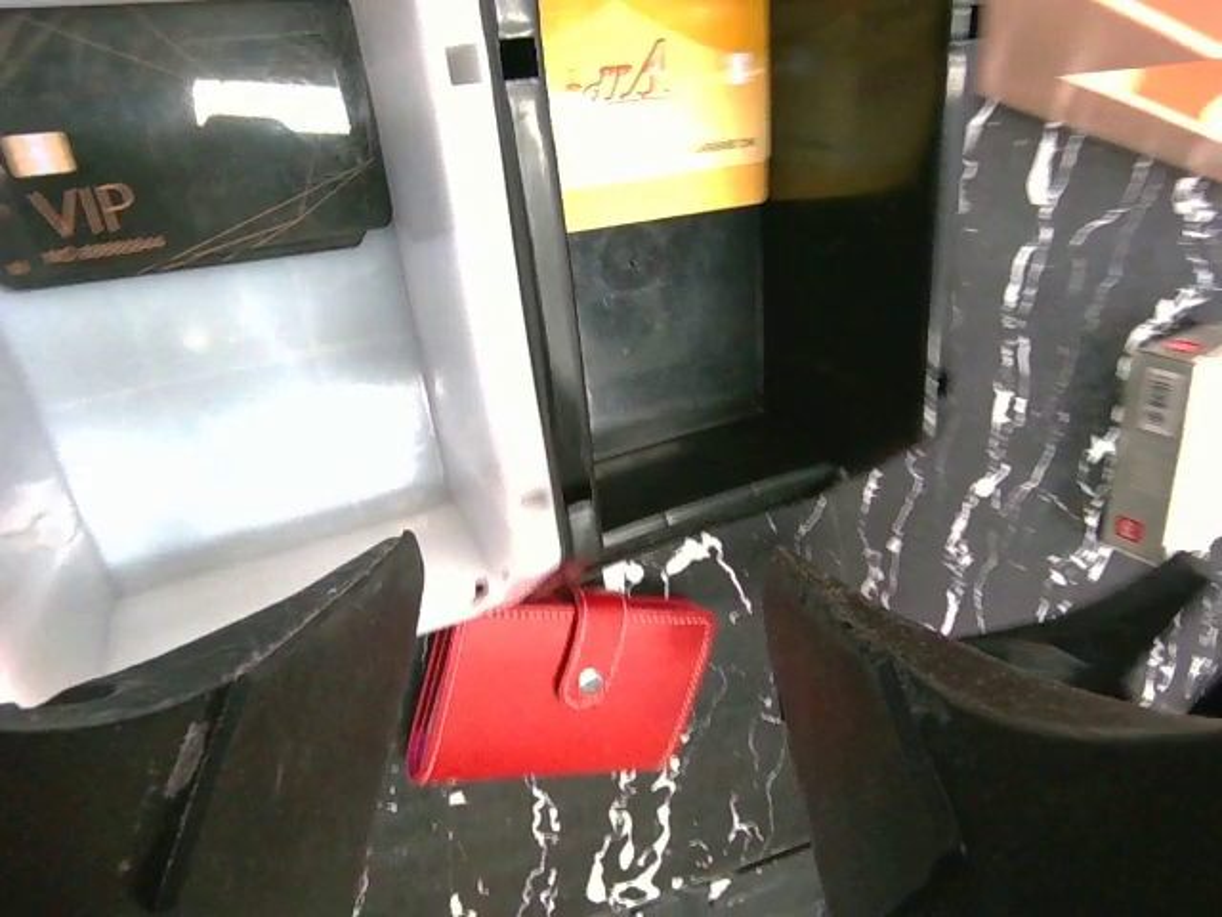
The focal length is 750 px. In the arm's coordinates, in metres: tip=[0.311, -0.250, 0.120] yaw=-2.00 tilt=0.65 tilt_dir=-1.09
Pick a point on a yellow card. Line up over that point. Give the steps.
Yellow card: at (653, 106)
Where the gripper would land: (542, 509)
Offset right in the image ≈ 0.063 m
Offset up in the image ≈ 0.090 m
Image right, in the arm's axes = (cos(yaw), sin(yaw)) = (cos(-2.00), sin(-2.00)) = (-0.416, -0.909)
Image up, in the arm's axes = (-sin(yaw), cos(yaw)) = (0.909, -0.416)
Move = offset right * image right + offset up * image up = 0.063 * (-0.416, -0.909) + 0.090 * (0.909, -0.416) = (0.056, -0.095) m
Goal = tip + move = (0.311, -0.250) + (0.056, -0.095) = (0.367, -0.345) m
Distance to move = sqrt(0.056^2 + (-0.095)^2) = 0.110 m
Lined up before the move (within 0.02 m)? 0.110 >= 0.02, so no
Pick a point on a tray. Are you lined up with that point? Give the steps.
Tray: at (669, 383)
Where the gripper would land: (542, 509)
Offset right in the image ≈ 0.076 m
Offset up in the image ≈ 0.003 m
Image right, in the arm's axes = (cos(yaw), sin(yaw)) = (cos(-2.00), sin(-2.00)) = (-0.416, -0.909)
Image up, in the arm's axes = (-sin(yaw), cos(yaw)) = (0.909, -0.416)
Move = offset right * image right + offset up * image up = 0.076 * (-0.416, -0.909) + 0.003 * (0.909, -0.416) = (-0.029, -0.070) m
Goal = tip + move = (0.311, -0.250) + (-0.029, -0.070) = (0.282, -0.320) m
Distance to move = sqrt((-0.029)^2 + (-0.070)^2) = 0.076 m
Lined up (within 0.02 m)? 0.076 >= 0.02, so no
